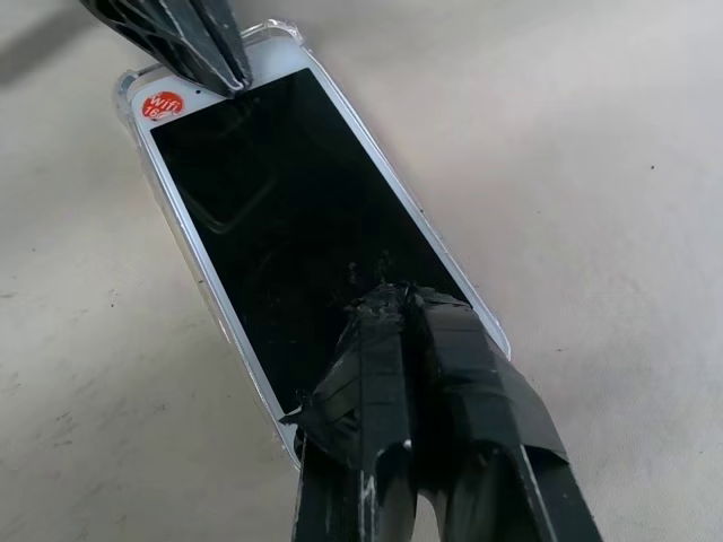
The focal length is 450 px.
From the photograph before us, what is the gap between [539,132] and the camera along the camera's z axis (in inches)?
4.89

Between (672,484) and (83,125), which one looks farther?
(83,125)

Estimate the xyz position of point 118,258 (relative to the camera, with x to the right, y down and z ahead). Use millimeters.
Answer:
(-61, -3, 113)

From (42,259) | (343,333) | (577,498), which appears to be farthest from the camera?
(42,259)

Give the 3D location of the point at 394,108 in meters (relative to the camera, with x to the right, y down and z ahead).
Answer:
(0.011, -0.045, 0.124)

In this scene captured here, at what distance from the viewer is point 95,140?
12.2cm

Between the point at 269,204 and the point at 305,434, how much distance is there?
0.070 metres

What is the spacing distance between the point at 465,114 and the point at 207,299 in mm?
86

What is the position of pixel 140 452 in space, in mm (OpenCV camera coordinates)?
(-49, 41, 101)

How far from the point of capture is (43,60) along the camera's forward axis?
12.9cm

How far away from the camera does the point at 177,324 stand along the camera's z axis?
4.27 inches

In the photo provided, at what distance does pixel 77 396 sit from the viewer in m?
0.103

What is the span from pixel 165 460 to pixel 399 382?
0.223ft

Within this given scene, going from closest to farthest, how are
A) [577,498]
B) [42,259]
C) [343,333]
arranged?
[577,498]
[343,333]
[42,259]

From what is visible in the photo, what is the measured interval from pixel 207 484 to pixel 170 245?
2.30 inches

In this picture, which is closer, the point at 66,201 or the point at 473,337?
the point at 473,337

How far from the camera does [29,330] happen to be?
108 millimetres

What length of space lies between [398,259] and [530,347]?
0.125 feet

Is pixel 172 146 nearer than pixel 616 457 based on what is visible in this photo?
No

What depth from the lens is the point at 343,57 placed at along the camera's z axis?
0.428 ft

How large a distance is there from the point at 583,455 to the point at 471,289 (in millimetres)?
45

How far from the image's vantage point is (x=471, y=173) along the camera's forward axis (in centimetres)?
11.9

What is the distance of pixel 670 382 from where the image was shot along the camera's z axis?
0.103m
